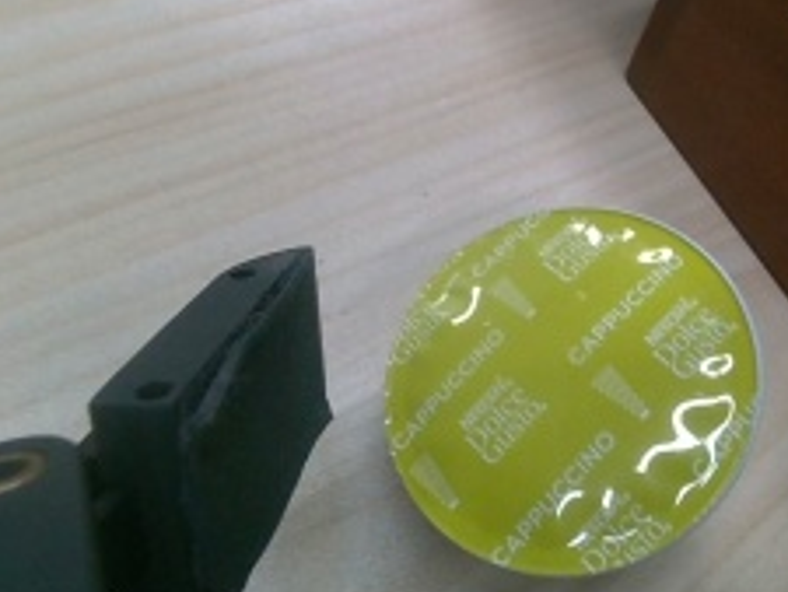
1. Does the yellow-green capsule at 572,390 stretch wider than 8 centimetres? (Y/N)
N
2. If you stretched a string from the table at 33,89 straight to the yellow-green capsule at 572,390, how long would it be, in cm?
12.3 centimetres
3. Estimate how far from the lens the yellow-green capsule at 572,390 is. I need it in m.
0.107 metres
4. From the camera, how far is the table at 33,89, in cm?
15.0 centimetres
